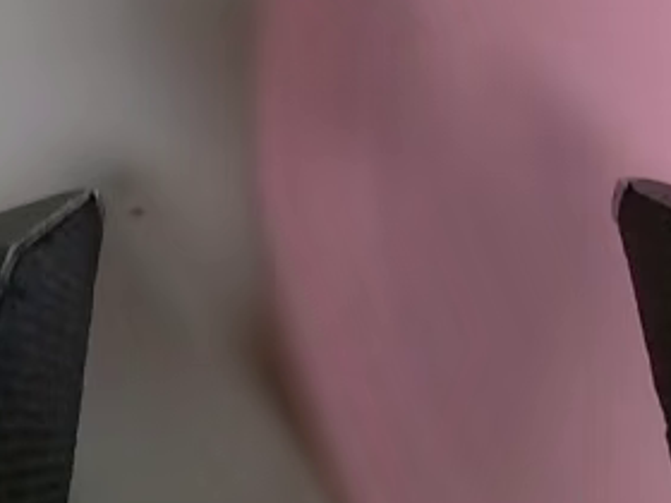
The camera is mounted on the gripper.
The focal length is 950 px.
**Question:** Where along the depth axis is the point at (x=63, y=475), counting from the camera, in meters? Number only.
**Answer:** 0.085

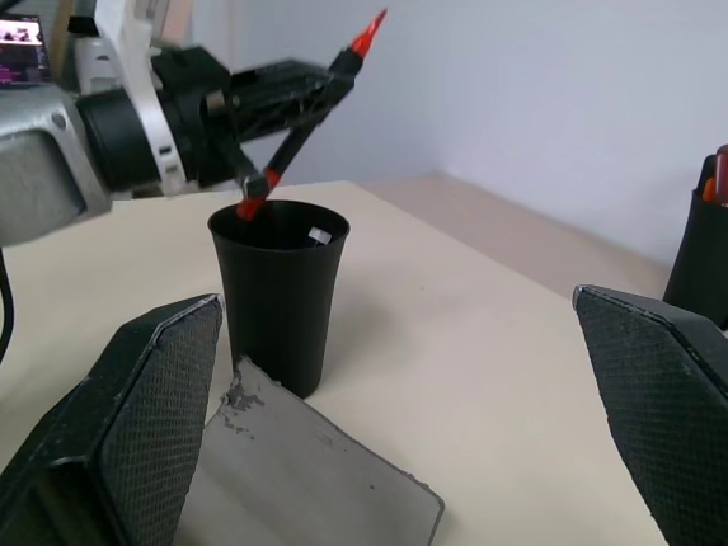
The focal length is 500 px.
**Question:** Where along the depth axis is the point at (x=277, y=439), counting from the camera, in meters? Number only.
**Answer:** 0.271

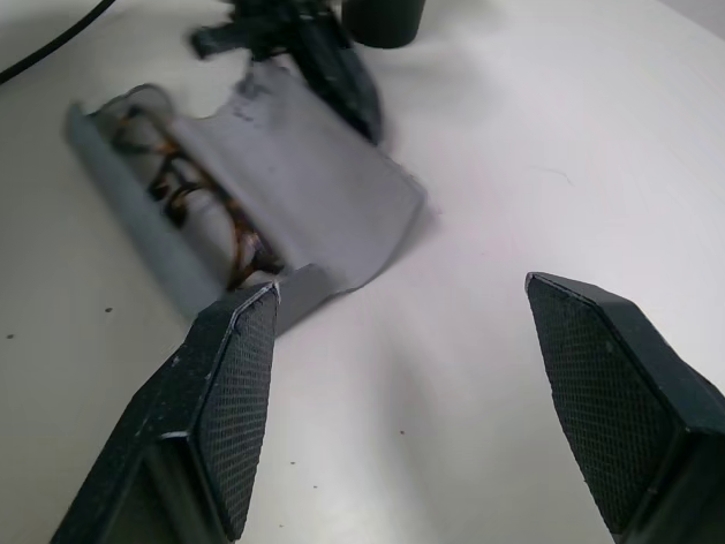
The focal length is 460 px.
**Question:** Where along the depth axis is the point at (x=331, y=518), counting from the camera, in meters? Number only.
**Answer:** 0.161

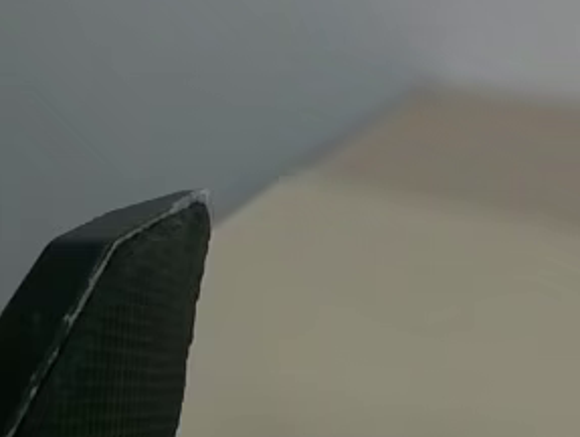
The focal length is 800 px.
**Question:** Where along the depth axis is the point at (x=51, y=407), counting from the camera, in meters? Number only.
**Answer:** 0.065

